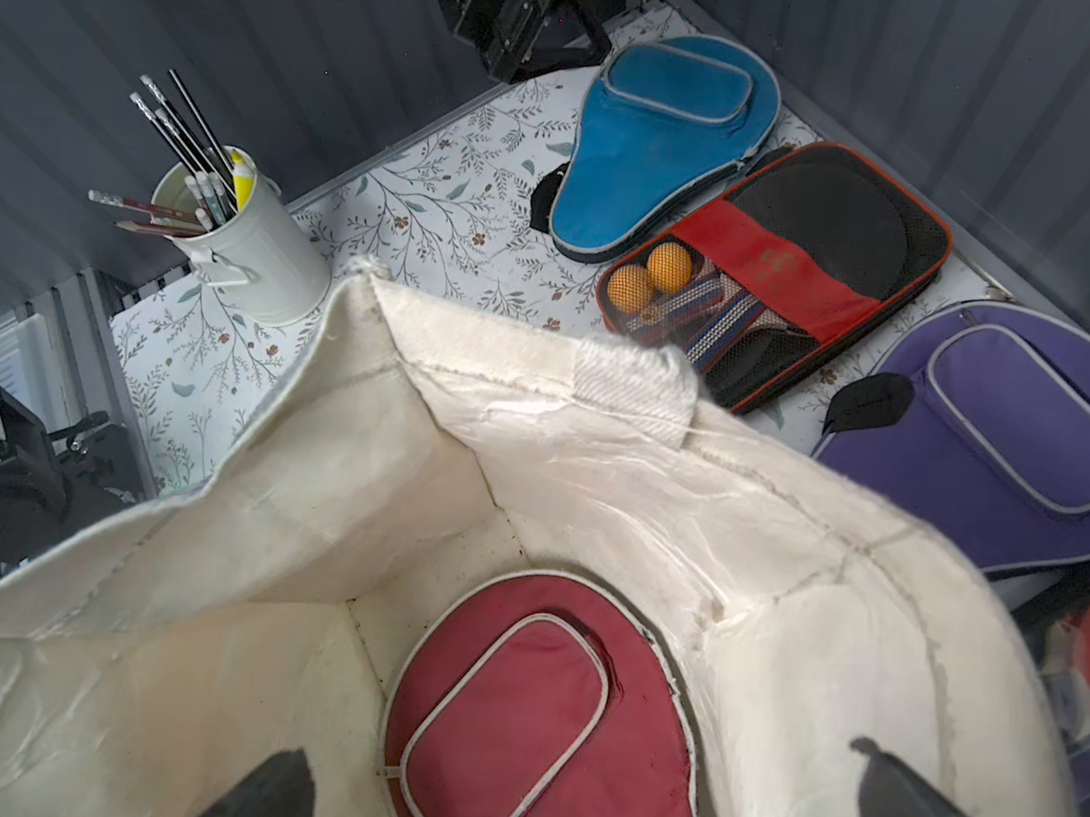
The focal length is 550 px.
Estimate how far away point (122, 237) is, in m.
0.596
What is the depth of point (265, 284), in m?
0.499
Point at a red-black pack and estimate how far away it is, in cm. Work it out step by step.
Position in the image: (769, 282)
Edges: (721, 196), (833, 357)
Span in pixels = √((833 − 721)² + (357 − 196)²) = 196 px
Physical span ≈ 17.1 cm
Depth = focal length × physical span ÷ span in pixels = 550 × 17.1 ÷ 196 = 48.0 cm
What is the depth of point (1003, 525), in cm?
38.5
